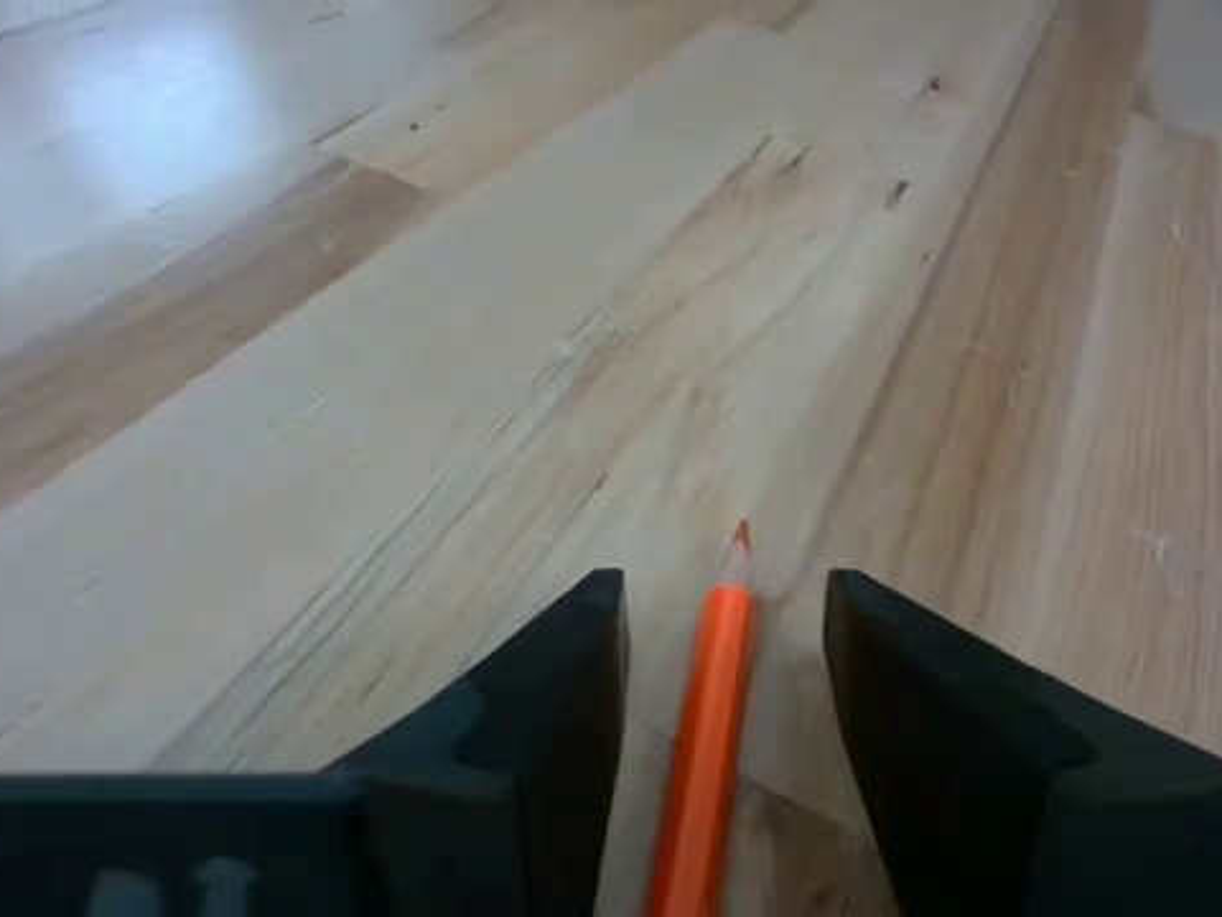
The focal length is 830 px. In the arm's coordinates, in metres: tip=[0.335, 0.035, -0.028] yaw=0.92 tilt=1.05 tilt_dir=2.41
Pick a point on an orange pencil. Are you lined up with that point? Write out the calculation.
Orange pencil: pixel (706, 727)
Spot straight below the gripper: (715, 616)
Offset right in the picture ≈ -0.002 m
Offset up in the picture ≈ -0.015 m
Picture right, in the arm's axes = (cos(yaw), sin(yaw)) = (cos(0.92), sin(0.92)) = (0.606, 0.796)
Picture up, in the arm's axes = (-sin(yaw), cos(yaw)) = (-0.796, 0.606)
Move = offset right × picture right + offset up × picture up = -0.002 × (0.606, 0.796) + (-0.015) × (-0.796, 0.606) = (0.011, -0.011) m
New position = tip + move = (0.335, 0.035) + (0.011, -0.011) = (0.346, 0.024) m
Distance to move = √(0.011² + (-0.011)²) = 0.016 m
Lined up (within 0.02 m)? 0.016 < 0.02, so yes
